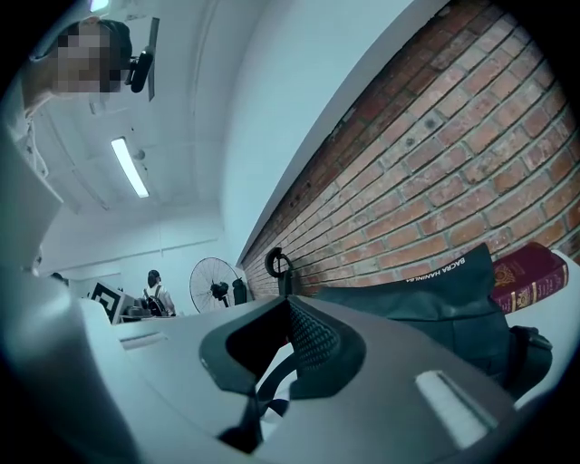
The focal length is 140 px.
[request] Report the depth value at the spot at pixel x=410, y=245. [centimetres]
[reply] Close to 33.9 cm.
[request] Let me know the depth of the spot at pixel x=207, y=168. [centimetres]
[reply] It's roughly 207.2 cm from the lens.
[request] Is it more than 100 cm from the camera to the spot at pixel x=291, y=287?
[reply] Nope.
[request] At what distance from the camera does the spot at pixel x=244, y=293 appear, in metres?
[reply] The camera is 2.254 m from the spot at pixel x=244, y=293.
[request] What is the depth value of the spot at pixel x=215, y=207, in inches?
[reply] The camera is 114.2 in from the spot at pixel x=215, y=207.
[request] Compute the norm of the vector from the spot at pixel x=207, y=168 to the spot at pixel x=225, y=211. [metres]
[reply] It's about 0.850 m.
